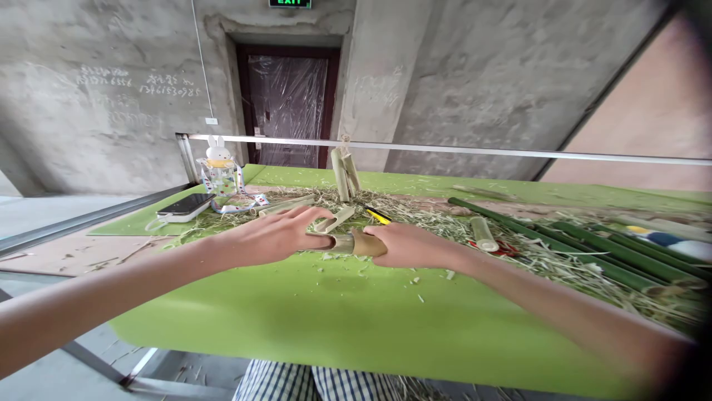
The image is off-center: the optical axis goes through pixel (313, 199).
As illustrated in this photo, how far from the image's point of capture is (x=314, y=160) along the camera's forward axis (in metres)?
2.217

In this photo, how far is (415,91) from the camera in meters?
1.899

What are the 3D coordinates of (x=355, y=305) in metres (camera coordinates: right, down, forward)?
(0.059, 0.196, 0.246)

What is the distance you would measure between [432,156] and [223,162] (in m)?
2.711

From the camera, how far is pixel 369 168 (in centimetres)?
181.6

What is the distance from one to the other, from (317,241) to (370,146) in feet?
1.998

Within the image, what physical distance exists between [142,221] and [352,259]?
515mm

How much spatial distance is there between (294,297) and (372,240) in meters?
0.154

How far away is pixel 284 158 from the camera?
223.3cm

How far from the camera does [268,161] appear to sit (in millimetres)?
2290

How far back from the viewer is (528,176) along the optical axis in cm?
294.8

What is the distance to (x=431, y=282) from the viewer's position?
28.9 cm

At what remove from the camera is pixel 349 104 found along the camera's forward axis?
157.2cm

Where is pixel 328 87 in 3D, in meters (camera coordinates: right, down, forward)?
(0.150, -1.502, 1.781)

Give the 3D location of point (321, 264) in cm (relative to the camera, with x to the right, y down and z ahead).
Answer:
(1.4, 15.4, 31.8)

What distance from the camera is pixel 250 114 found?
6.407 feet
